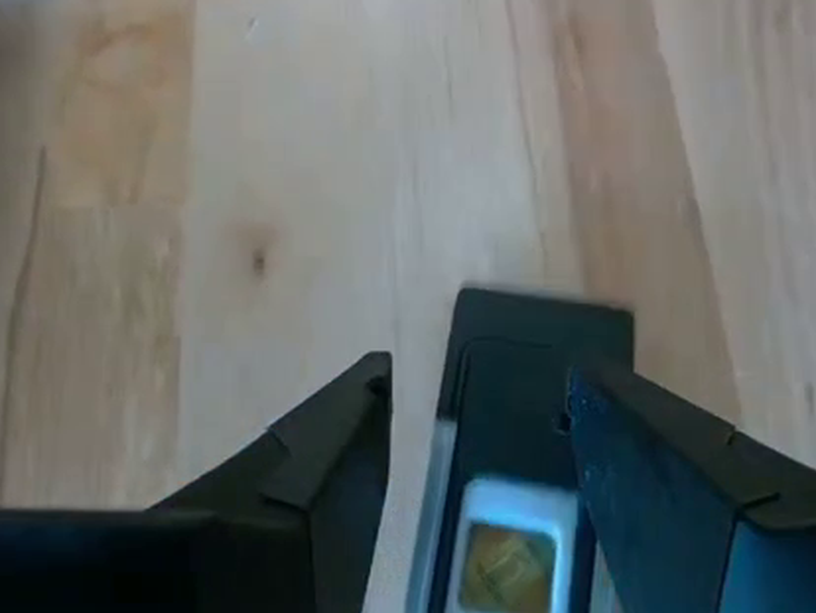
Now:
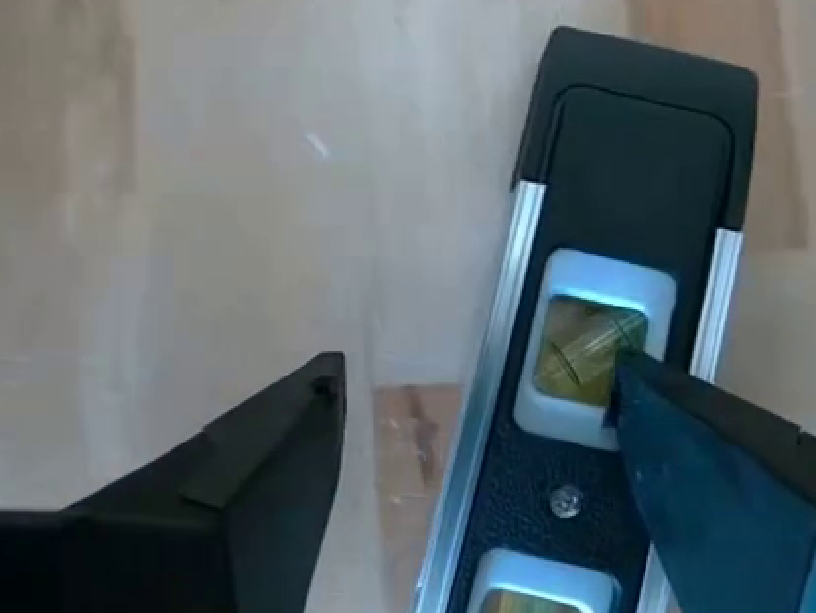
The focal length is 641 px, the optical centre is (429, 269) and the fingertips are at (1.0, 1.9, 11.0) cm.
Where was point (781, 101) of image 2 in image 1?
[730, 383]
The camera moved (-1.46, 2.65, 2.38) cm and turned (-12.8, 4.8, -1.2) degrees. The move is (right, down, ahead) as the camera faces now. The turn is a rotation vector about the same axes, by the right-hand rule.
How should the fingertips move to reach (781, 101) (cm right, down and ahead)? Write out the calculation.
Match in image 1: (730, 383)
Lens distortion: small
Corrected for the turn = (730, 383) rotated by (12.8, -4.8, 1.2) degrees = (662, 243)
Shift in y = 243 − 101 = 142 px
Pixels from centre = 243 − 269 = -26 px
Depth = (focal length × move down − pixels from centre × move ahead) / shift = (641 × 2.65 − (-26) × 2.38) / 142 = (1698.65 − (-61.88)) / 142 = 1760.53 / 142 = 12.4 cm
Right of the camera = (x − centre x) × depth / focal length = (781 − 429) × 12.4 / 641 = 6.8 cm
Down from the camera = (y − centre y) × depth / focal length = (101 − 269) × 12.4 / 641 = -3.2 cm
Offset = (right, down, depth) − fingertips = (6.8, -3.2, 12.4) − (1.0, 1.9, 11.0) = (5.8, -5.1, 1.4) cm
Would closing now pinch that exact spot? no
